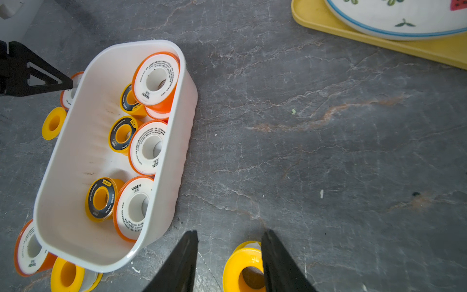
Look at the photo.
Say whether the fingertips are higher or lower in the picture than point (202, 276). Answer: The fingertips are higher in the picture.
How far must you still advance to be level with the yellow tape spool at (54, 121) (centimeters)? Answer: That'd be 22 centimetres.
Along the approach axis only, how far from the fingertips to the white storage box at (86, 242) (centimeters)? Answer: About 6 centimetres, forward only.
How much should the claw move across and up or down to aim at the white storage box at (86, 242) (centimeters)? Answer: Move 17 centimetres to the left and 10 centimetres down.
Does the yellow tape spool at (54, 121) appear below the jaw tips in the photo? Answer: No.
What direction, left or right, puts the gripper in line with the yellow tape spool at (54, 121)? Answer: Confirmed: left.
